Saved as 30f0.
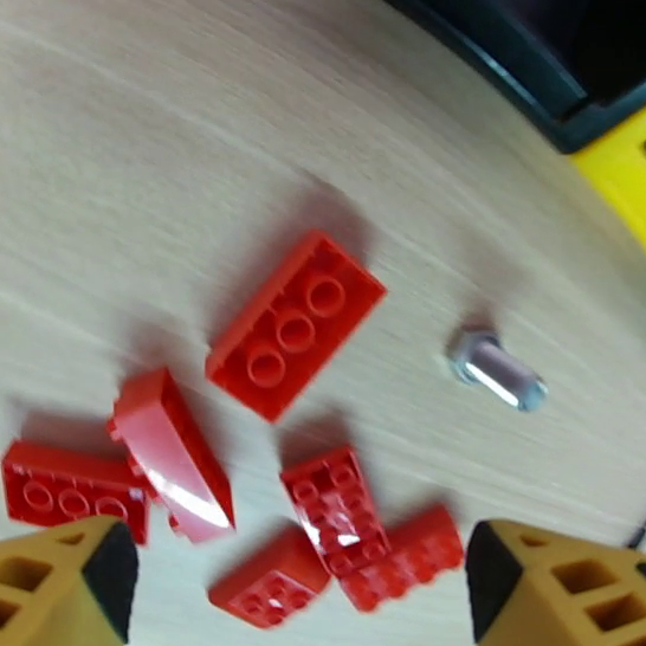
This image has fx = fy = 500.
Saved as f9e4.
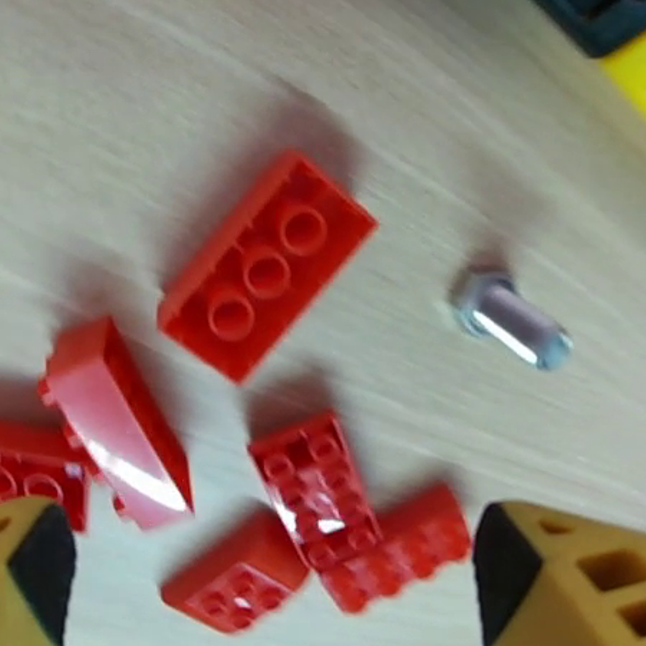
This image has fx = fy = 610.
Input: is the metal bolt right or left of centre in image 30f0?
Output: Right
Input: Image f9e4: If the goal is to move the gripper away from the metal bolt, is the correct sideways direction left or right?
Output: Left
